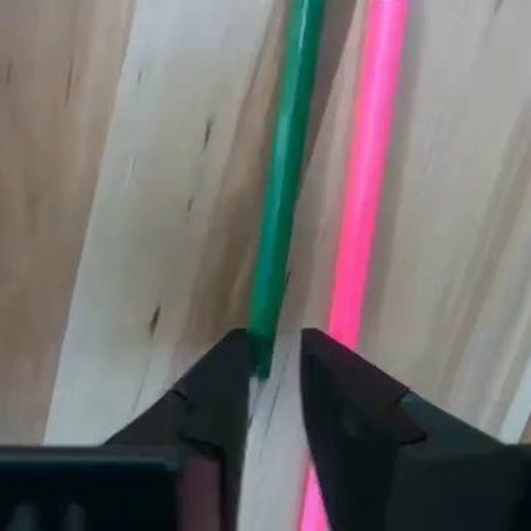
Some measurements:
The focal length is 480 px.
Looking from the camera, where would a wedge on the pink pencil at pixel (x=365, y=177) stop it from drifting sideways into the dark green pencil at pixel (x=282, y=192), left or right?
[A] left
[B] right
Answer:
[A]
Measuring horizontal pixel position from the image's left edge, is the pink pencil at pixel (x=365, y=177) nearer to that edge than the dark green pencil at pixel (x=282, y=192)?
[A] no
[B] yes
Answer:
[A]
